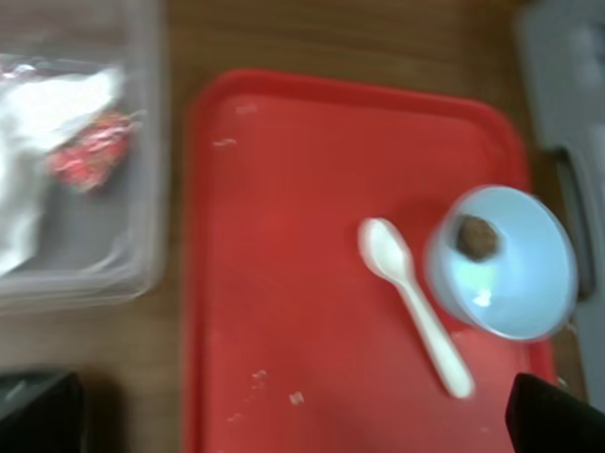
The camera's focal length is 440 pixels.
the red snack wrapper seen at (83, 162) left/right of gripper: Left
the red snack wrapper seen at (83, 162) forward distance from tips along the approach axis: 0.213 metres
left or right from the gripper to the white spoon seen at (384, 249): Right
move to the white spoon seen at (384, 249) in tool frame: 0.067 metres right, 0.086 metres down and 0.238 metres forward
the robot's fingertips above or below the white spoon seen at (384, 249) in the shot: Below
